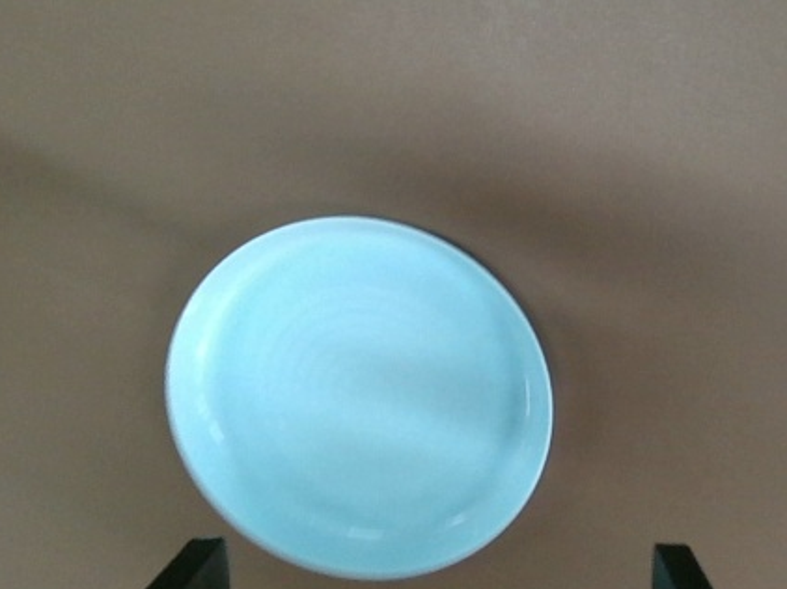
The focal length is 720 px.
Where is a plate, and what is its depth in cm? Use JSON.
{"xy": [360, 390], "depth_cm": 35.6}
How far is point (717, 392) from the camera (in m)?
0.345
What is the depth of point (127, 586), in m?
0.403
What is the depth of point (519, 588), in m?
0.384
